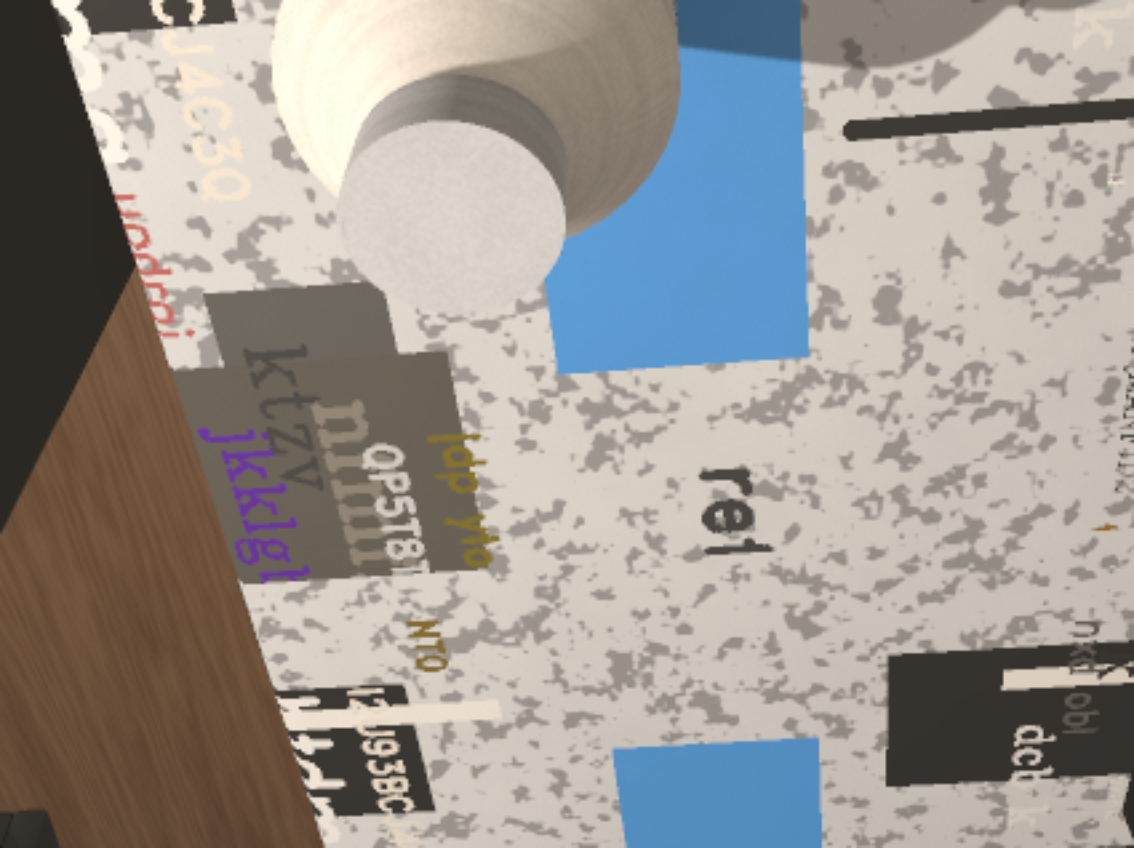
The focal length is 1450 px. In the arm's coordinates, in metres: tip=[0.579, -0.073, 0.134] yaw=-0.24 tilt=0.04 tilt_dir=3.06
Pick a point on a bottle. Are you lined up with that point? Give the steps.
Bottle: at (484, 20)
Going straight down, the gripper lands at: (606, 73)
Gap right in the image ≈ -0.017 m
Gap up in the image ≈ 0.010 m
Image right, in the arm's axes = (cos(yaw), sin(yaw)) = (cos(-0.24), sin(-0.24)) = (0.971, -0.238)
Image up, in the arm's axes = (-sin(yaw), cos(yaw)) = (0.238, 0.971)
Move = gap right × image right + gap up × image up = -0.017 × (0.971, -0.238) + 0.010 × (0.238, 0.971) = (-0.014, 0.014) m
New position = tip + move = (0.579, -0.073) + (-0.014, 0.014) = (0.565, -0.059) m
Length of the move = √((-0.014)² + 0.014²) = 0.01980 m
Lined up (within 0.02 m)? 0.01980 < 0.02, so yes
